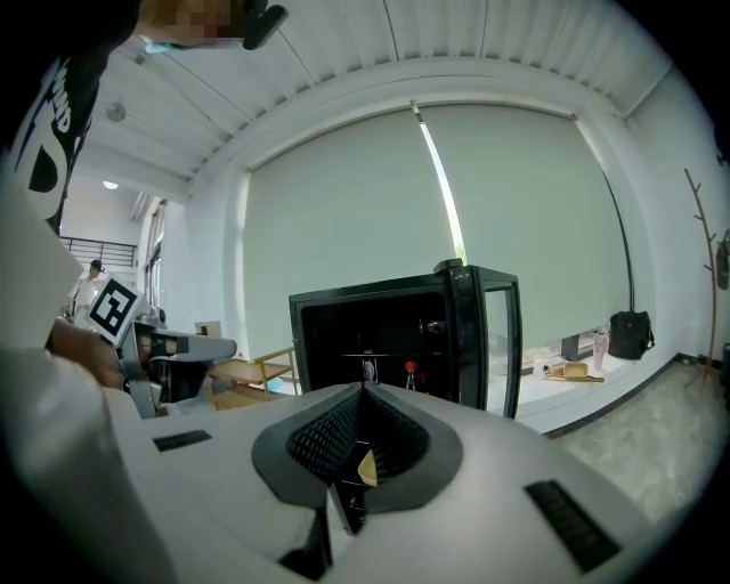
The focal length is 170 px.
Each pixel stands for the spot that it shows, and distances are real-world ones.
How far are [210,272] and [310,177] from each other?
3.965ft

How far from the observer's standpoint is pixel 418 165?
40.44 inches

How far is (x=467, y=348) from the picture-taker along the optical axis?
0.238 meters

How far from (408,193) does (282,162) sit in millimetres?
1256

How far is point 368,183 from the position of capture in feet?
3.624

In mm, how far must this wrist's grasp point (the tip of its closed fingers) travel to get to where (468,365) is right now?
222

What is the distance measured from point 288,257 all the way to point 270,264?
0.180 meters

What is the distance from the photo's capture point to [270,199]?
1312 millimetres

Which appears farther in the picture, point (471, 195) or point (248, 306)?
point (248, 306)

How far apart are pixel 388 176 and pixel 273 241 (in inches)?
40.23

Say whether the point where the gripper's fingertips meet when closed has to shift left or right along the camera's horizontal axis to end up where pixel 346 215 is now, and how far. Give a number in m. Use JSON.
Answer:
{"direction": "left", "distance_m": 0.134}

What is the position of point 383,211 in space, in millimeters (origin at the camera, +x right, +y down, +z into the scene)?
(115, -534, 1076)

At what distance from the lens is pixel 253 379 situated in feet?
2.463

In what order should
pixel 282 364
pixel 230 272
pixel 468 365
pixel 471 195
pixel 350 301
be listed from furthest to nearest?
pixel 230 272
pixel 282 364
pixel 471 195
pixel 350 301
pixel 468 365

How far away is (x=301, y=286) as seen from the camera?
119.5 centimetres

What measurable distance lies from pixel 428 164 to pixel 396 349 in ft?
4.009

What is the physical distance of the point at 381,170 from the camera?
3.564 ft

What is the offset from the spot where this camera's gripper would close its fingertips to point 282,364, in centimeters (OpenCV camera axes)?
(-58.7, 45.9, 98.5)

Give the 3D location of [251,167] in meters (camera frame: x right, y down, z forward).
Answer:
(-1.218, -1.326, 1.383)

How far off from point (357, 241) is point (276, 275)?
69.1cm

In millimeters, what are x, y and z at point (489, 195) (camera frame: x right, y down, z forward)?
(816, -638, 906)

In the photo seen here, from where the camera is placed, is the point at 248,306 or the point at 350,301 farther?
the point at 248,306

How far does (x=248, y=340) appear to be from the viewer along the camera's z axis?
1.315 metres

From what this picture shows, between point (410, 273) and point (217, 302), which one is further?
point (217, 302)

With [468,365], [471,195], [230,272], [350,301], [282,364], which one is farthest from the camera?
[230,272]

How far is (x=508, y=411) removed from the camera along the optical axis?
411mm

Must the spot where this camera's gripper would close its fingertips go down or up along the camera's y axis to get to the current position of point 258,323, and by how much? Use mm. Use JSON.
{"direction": "down", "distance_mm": 209}
